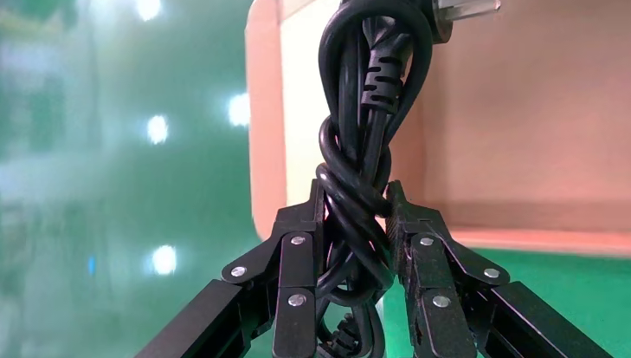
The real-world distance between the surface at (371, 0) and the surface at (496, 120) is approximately 8.4 inches.
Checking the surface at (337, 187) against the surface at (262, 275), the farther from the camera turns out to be the surface at (337, 187).
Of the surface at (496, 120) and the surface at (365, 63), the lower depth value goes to the surface at (365, 63).
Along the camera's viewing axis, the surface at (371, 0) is 4.9 inches out.
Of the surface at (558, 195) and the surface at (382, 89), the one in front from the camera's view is the surface at (382, 89).
